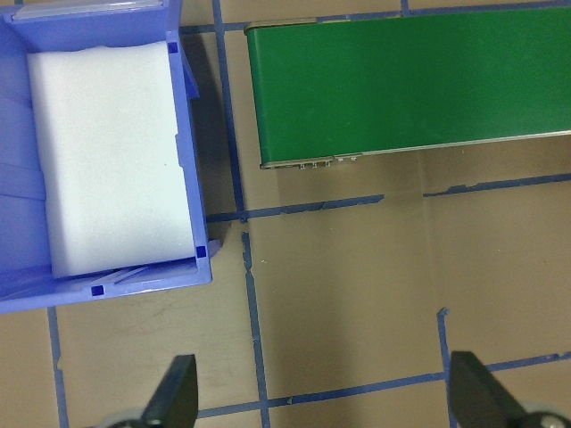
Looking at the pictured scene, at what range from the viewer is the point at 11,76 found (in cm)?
43.8

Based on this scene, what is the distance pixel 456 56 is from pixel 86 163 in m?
0.44

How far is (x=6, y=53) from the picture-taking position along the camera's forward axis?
1.426 feet

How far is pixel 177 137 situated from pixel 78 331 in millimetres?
287

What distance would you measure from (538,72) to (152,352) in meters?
0.56

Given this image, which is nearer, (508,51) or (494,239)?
(508,51)

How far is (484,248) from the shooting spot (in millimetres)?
536

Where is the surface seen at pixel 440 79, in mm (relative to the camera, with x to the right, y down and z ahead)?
(170, -152, 465)

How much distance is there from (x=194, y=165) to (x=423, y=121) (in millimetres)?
258

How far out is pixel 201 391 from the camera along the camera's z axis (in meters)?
0.51

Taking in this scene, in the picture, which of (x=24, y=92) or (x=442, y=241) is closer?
(x=24, y=92)

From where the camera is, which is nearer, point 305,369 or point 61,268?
point 61,268

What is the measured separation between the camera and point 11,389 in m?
0.49

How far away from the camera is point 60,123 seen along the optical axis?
0.47 m

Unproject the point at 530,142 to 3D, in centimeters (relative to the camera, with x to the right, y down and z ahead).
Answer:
(31.9, -9.6, 54.5)

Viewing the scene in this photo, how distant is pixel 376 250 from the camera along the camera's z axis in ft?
1.73

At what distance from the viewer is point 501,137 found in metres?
0.47

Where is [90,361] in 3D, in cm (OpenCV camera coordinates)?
(-24.0, 17.8, 49.9)

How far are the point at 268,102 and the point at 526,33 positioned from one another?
1.012ft

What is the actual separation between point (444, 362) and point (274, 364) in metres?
0.22

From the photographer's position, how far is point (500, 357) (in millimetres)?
534
